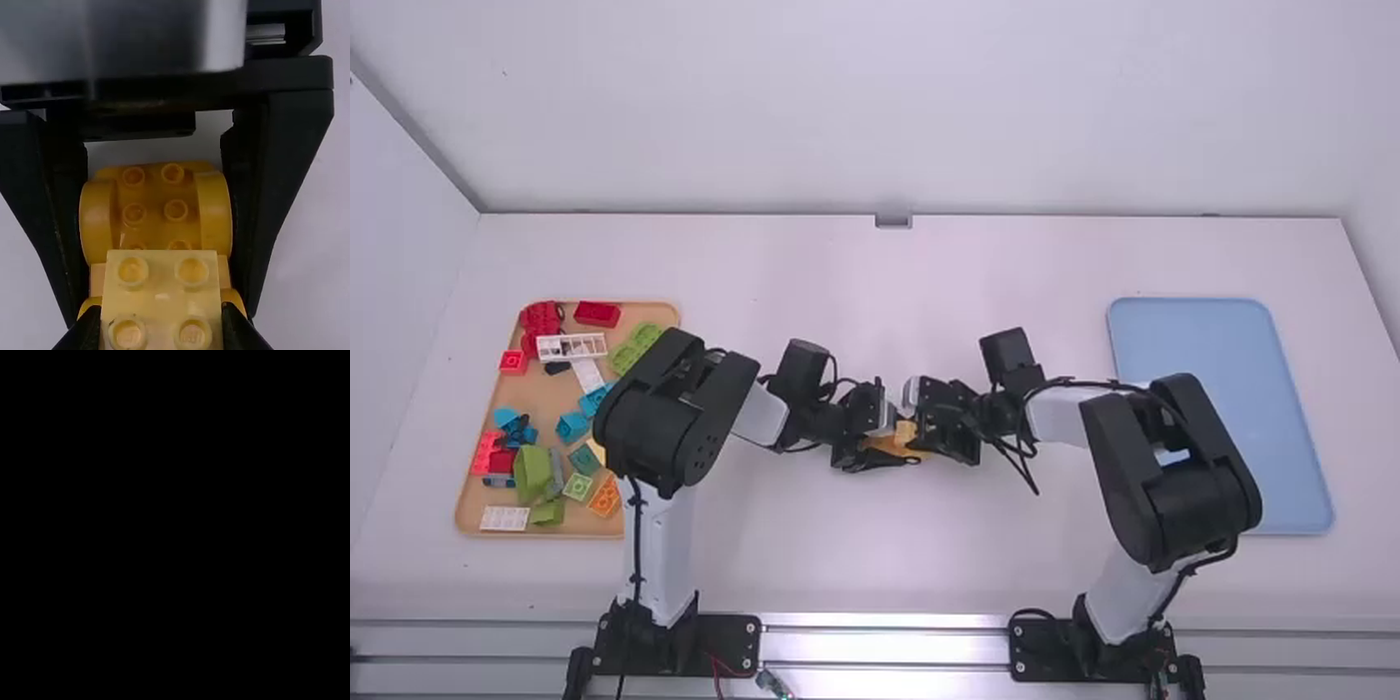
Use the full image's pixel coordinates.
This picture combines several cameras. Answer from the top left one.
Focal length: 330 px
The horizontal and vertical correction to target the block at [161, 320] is 0.0 cm right and 0.9 cm up.
